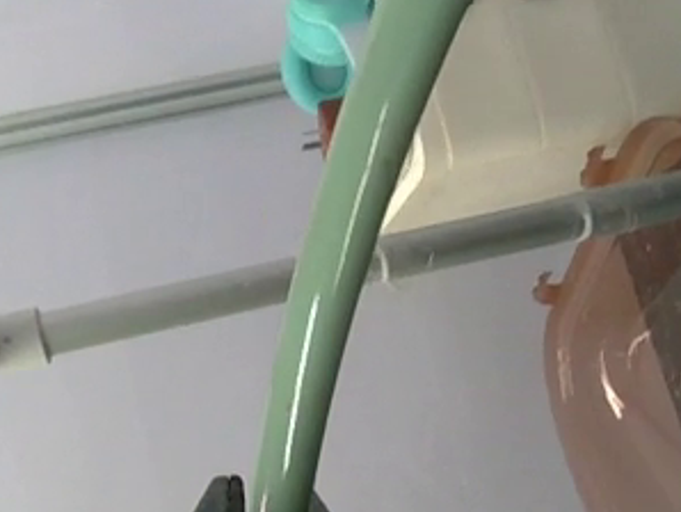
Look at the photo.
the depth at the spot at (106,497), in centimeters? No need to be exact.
89 centimeters.
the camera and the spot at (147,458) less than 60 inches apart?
Yes.
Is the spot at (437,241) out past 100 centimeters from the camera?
No.
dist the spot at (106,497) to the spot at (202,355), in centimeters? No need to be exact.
18 centimeters.
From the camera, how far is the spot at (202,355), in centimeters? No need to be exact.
96 centimeters.
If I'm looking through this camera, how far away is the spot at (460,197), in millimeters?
775 millimeters.
